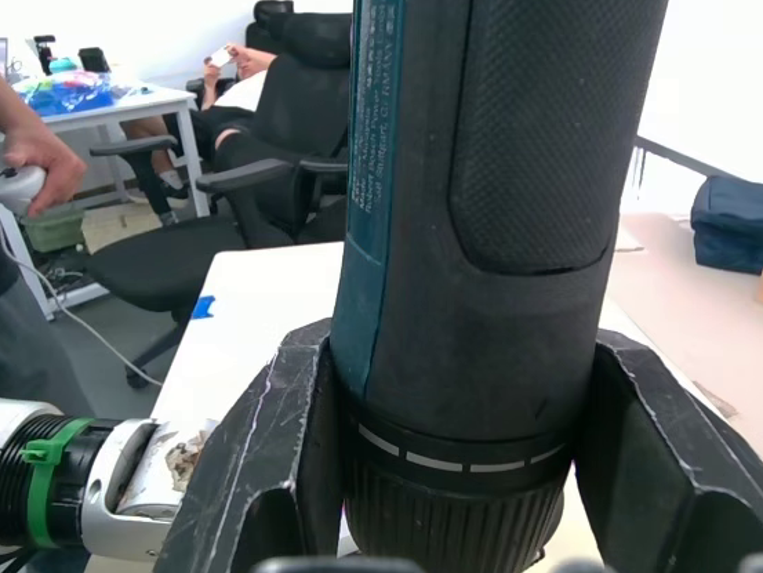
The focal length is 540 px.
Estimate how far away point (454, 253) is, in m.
0.061
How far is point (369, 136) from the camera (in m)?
0.064
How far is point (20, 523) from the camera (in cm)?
21.8
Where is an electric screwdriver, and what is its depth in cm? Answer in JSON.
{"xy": [501, 73], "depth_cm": 5.6}
